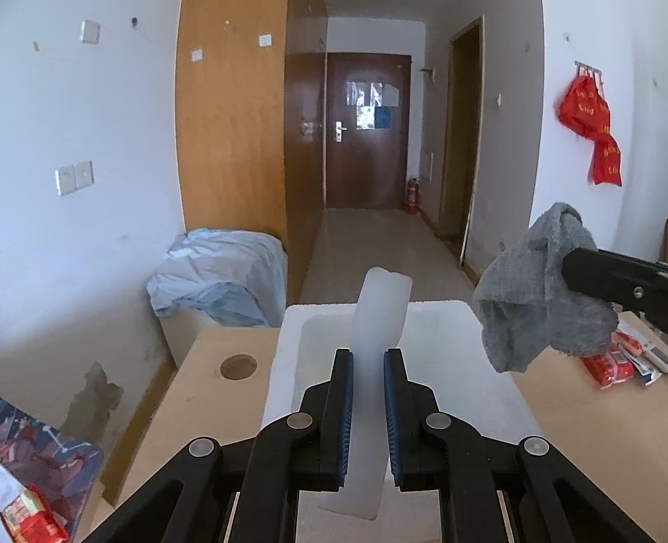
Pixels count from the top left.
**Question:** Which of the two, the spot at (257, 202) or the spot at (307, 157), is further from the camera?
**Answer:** the spot at (307, 157)

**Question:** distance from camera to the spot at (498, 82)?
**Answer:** roughly 1.59 m

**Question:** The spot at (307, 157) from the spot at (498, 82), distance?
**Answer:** roughly 1.46 m

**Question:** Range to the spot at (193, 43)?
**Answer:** roughly 1.20 m

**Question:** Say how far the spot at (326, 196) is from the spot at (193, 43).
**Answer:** roughly 2.89 m

